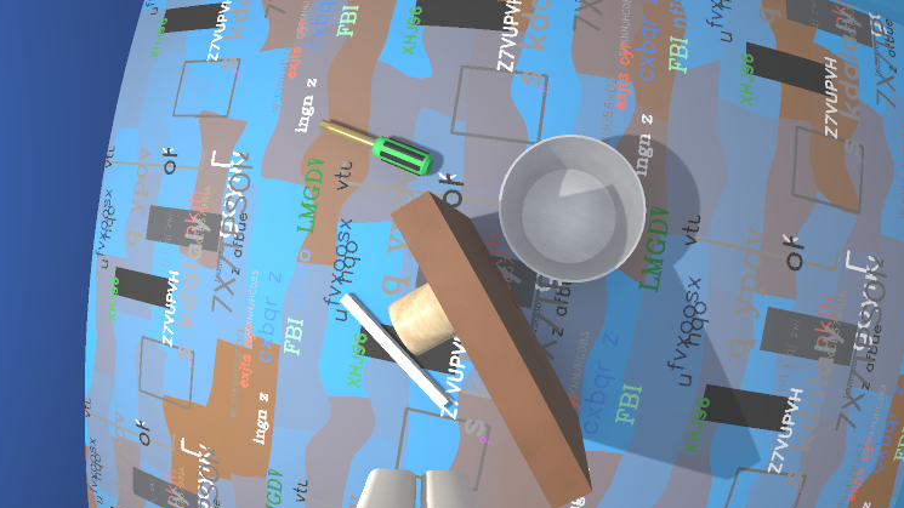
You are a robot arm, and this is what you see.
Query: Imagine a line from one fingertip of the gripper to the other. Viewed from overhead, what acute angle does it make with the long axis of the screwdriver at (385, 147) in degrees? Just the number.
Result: 23
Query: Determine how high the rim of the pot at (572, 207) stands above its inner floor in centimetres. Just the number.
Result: 5.9
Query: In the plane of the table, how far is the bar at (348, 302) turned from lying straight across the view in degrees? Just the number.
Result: 45
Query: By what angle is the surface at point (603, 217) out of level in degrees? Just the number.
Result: 0
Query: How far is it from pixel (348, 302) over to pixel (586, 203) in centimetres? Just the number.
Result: 21.9
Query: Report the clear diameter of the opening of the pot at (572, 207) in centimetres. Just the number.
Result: 10.3
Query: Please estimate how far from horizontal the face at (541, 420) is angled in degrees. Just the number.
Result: 0
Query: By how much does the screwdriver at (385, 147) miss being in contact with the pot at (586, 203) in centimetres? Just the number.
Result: 7.6
